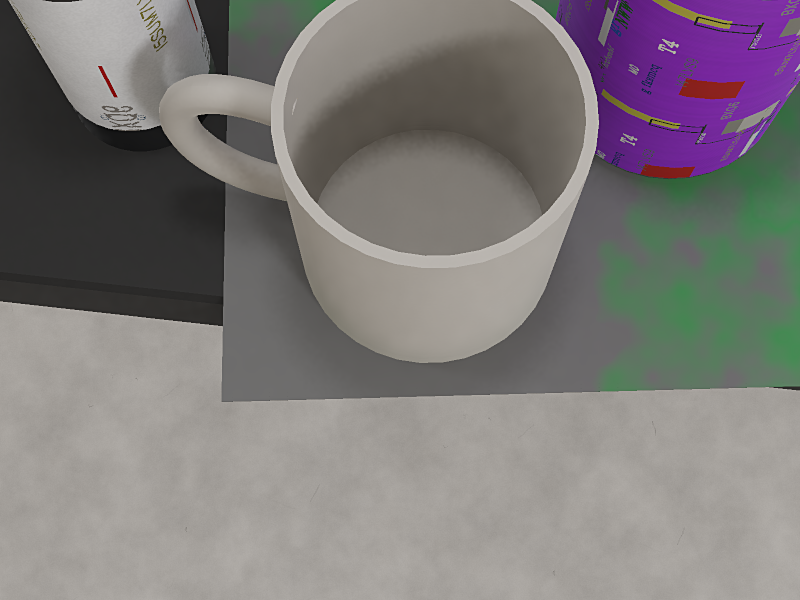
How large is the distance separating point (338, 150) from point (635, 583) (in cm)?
88.2

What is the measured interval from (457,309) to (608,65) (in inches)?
3.17

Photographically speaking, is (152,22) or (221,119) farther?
(221,119)

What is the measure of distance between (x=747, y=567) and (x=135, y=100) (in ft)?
3.144

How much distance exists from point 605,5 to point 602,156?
71 mm

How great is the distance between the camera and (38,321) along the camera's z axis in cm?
121.3

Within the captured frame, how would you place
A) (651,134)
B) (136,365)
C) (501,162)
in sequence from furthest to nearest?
(136,365) → (501,162) → (651,134)

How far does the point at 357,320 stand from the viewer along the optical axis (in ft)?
1.055

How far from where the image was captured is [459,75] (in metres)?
0.327

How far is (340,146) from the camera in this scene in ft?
1.138

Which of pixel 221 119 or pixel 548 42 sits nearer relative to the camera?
pixel 548 42

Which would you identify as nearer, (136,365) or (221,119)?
(221,119)

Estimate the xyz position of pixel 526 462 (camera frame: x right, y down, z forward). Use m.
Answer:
(0.128, 0.164, 1.166)

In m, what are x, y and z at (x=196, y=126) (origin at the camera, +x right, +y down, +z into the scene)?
(-0.055, -0.047, 0.314)

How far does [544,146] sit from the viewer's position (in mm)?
326

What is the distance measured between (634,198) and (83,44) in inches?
6.68

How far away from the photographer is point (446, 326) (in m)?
0.307

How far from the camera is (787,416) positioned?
3.868ft

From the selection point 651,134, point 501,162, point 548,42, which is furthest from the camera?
point 501,162

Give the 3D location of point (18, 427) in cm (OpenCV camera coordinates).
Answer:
(-39.0, 13.0, 117.9)

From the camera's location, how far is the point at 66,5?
284mm

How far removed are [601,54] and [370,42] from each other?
63 millimetres

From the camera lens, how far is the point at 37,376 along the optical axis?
119.5cm
